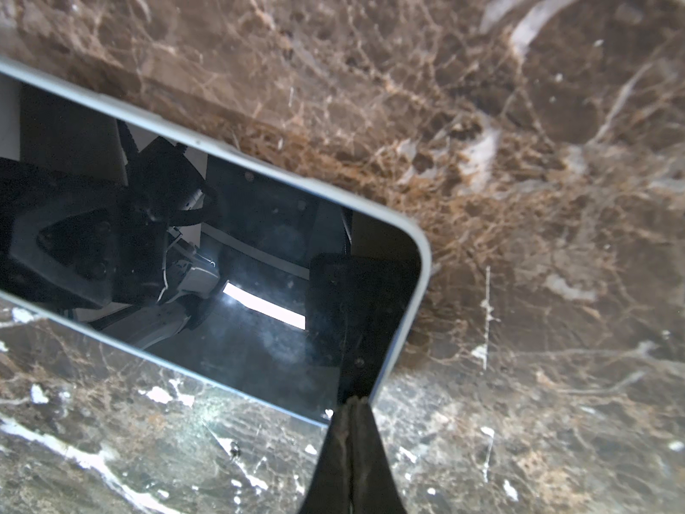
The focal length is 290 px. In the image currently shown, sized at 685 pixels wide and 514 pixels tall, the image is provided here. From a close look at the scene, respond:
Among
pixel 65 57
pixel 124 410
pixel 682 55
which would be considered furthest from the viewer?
pixel 124 410

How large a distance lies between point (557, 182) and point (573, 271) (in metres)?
0.026

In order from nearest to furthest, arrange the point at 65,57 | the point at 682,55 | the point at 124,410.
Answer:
the point at 682,55 < the point at 65,57 < the point at 124,410

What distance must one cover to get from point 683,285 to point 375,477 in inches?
3.93

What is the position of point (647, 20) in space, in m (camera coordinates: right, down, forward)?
(0.071, -0.052, 0.064)

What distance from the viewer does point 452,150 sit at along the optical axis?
0.079 m

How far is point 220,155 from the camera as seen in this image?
8.6 centimetres

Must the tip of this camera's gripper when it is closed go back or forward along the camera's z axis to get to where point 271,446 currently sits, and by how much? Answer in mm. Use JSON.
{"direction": "forward", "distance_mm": 29}

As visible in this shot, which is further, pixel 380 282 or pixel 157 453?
pixel 157 453

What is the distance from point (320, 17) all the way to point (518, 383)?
0.121 m

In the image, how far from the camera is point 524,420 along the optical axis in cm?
10.0

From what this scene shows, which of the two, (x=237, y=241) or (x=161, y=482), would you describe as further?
(x=161, y=482)

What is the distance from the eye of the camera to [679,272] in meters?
0.078

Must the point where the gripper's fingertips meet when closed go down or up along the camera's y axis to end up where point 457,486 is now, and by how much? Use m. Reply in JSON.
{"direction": "down", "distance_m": 0.036}

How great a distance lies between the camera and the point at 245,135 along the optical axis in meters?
0.087

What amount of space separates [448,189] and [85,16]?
0.115 meters

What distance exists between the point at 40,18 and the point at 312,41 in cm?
8.2

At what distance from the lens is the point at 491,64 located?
0.072m

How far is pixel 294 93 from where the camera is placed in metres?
0.082

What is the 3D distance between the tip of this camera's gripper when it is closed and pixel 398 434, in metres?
0.029

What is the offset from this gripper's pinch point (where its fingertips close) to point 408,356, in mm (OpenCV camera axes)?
(21, -17, 5)

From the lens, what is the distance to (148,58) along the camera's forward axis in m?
0.086

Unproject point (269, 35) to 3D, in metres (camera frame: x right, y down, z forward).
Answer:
(-0.020, -0.056, 0.078)

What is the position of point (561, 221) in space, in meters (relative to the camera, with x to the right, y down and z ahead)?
(0.063, -0.009, 0.080)

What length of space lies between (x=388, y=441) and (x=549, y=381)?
0.202ft

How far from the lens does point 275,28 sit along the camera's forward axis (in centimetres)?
7.8

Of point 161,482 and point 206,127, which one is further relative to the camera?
point 161,482
